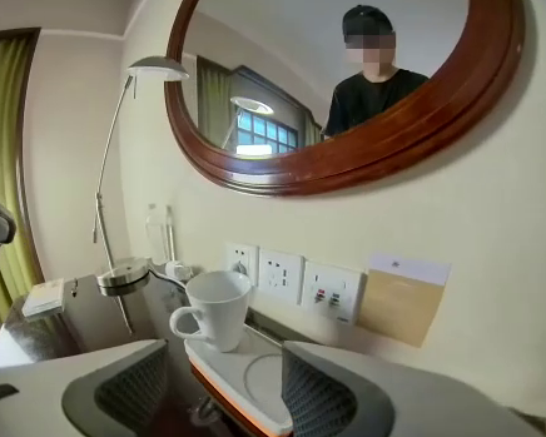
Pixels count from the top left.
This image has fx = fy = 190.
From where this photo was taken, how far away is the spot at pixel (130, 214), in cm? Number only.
88.7

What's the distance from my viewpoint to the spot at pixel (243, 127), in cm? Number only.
34.6

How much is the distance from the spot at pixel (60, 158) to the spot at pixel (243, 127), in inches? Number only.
44.6

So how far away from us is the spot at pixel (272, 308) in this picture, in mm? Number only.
355

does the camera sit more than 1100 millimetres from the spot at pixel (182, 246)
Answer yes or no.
No

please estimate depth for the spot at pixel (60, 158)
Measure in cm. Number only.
62.7

